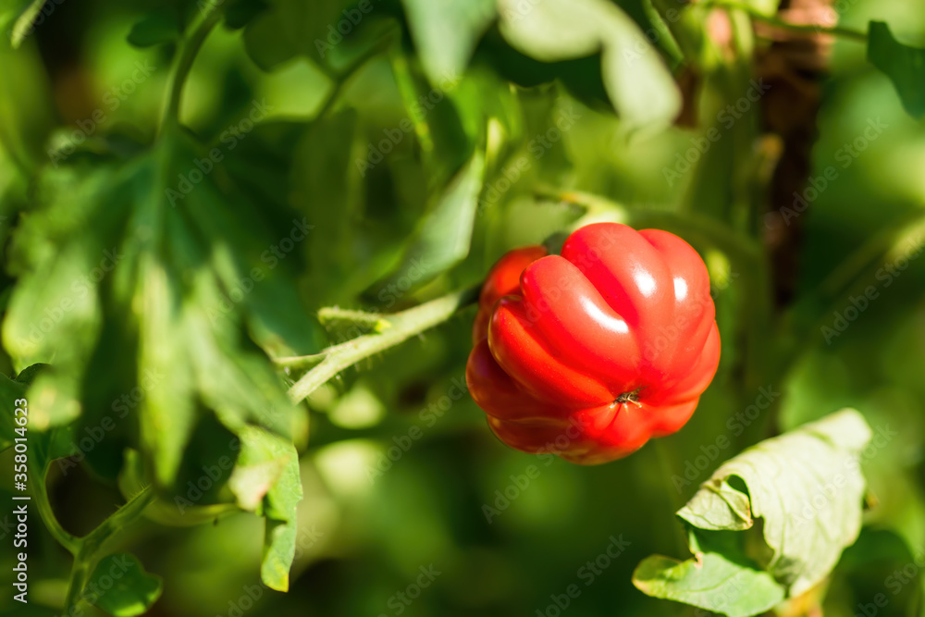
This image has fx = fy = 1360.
* **the serrated leaf located at column 795, row 497 z-depth:** 39.2 cm.
* **object width the serrated leaf located at column 795, row 497:** 5.6 cm.
* **the partially hidden red tomato located at column 594, row 343 camera range:** 35.6 cm.
* **the partially hidden red tomato located at column 594, row 343 width:** 7.0 cm.
